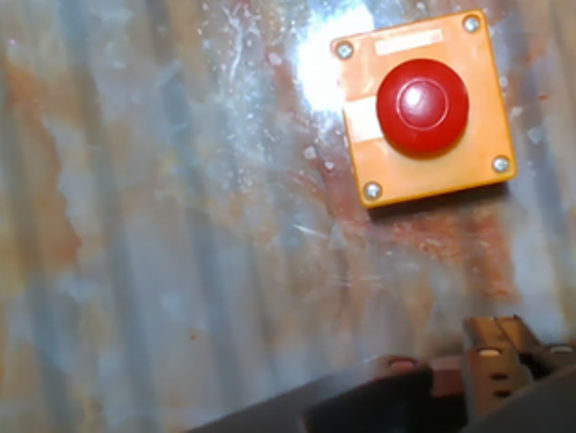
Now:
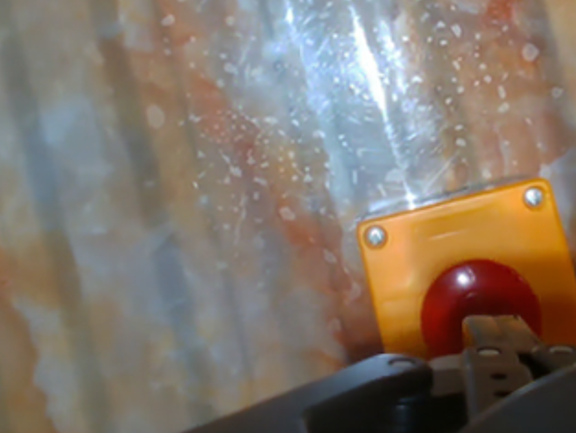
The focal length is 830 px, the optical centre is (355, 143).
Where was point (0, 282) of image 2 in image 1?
[33, 105]
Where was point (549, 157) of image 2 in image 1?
[492, 20]
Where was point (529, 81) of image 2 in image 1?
out of view
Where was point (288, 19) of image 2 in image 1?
out of view
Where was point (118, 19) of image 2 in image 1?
out of view
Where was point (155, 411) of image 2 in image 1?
[157, 216]
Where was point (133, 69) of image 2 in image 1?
out of view
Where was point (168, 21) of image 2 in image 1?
out of view
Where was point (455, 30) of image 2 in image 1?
out of view
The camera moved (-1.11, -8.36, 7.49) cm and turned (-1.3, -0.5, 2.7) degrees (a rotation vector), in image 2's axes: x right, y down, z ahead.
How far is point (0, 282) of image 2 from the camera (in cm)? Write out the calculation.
Same point in image 1: (33, 105)
Lens distortion: small
Without the rotation = (33, 105) rotated by (1.3, 0.5, -2.7) degrees = (39, 101)
Shift in y = 101 − 282 = -181 px
Pixels from centre = 101 − 143 = -42 px
Depth = (focal length × move down − pixels from centre × move ahead) ÷ shift = (830 × (-8.36) − (-42) × 7.49) ÷ (-181) = (-6938.8 − (-314.58)) ÷ (-181) = -6624.22 ÷ (-181) = 36.6 cm
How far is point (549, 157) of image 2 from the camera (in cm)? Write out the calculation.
Same point in image 1: (492, 20)
Lens distortion: small
Without the rotation = (492, 20) rotated by (1.3, 0.5, -2.7) degrees = (494, -6)
Shift in y = -6 − 157 = -163 px
Pixels from centre = -6 − 143 = -149 px
Depth = (focal length × move down − pixels from centre × move ahead) ÷ shift = (830 × (-8.36) − (-149) × 7.49) ÷ (-163) = (-6938.8 − (-1116.01)) ÷ (-163) = -5822.79 ÷ (-163) = 35.7 cm
